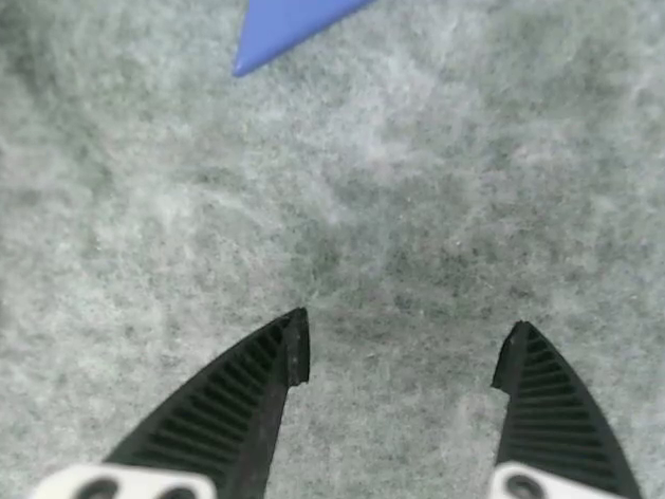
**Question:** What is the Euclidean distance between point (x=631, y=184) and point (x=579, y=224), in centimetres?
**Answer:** 1.6 centimetres

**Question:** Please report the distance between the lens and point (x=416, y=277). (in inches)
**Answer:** 5.0 inches

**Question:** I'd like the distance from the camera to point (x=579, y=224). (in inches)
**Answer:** 4.9 inches

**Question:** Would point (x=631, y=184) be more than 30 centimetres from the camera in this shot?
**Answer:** no

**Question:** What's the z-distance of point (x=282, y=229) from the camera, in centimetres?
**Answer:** 12.3 centimetres

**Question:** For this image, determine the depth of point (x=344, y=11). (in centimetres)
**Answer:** 10.7 centimetres

